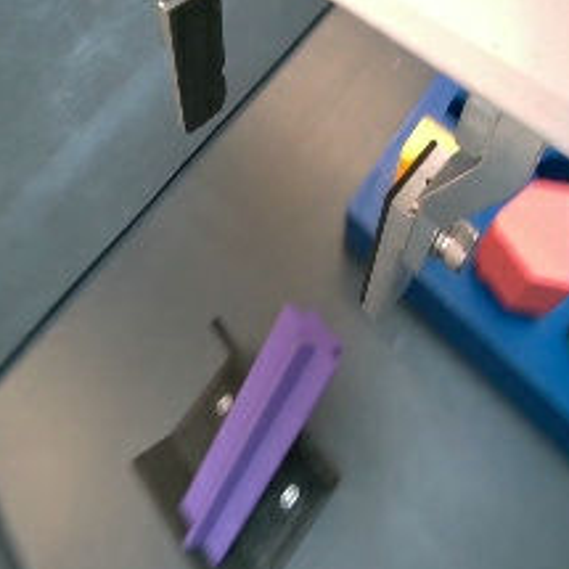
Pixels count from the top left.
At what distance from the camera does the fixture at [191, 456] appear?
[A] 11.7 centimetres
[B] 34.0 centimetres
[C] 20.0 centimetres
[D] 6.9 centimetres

B

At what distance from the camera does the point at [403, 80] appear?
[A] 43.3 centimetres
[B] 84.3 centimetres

A

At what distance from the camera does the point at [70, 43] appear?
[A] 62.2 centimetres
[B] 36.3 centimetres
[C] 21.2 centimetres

B

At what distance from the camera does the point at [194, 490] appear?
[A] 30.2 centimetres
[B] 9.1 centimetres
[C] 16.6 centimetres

A

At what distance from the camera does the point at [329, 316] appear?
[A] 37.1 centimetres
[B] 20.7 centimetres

A

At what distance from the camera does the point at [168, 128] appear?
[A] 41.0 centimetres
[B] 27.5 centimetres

A

